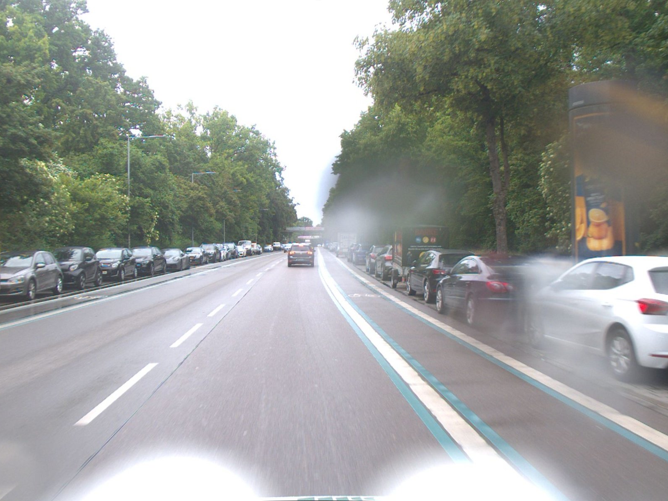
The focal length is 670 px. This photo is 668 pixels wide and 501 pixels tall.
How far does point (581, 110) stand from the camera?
15.4 meters

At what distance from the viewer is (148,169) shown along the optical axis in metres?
46.2

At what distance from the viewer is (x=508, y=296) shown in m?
12.5

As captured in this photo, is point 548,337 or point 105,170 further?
point 105,170

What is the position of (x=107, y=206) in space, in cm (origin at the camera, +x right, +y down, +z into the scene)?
(-1220, -227, 3593)

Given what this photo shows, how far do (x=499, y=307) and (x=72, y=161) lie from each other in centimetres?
4148

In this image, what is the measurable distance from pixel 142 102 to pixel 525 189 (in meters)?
57.1

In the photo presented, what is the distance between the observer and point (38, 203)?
32.6m

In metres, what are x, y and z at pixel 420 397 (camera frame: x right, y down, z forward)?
(0.89, 1.45, 7.03)

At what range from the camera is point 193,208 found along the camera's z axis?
63.0m

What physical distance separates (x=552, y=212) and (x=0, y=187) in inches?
942

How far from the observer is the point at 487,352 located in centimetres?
997

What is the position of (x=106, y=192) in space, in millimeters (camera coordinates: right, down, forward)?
(-12402, -2995, 36415)

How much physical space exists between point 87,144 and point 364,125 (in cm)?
2188

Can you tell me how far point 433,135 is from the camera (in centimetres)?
4196

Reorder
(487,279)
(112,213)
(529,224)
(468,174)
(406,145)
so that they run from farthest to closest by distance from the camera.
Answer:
(468,174), (406,145), (112,213), (529,224), (487,279)

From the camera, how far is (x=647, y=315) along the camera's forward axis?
7834mm

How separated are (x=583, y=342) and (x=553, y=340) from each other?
135 cm

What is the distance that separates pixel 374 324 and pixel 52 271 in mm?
13370

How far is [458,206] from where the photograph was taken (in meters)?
51.5

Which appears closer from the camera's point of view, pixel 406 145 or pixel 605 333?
pixel 605 333

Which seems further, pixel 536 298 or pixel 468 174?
pixel 468 174

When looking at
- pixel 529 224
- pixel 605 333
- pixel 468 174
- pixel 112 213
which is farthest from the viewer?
pixel 468 174
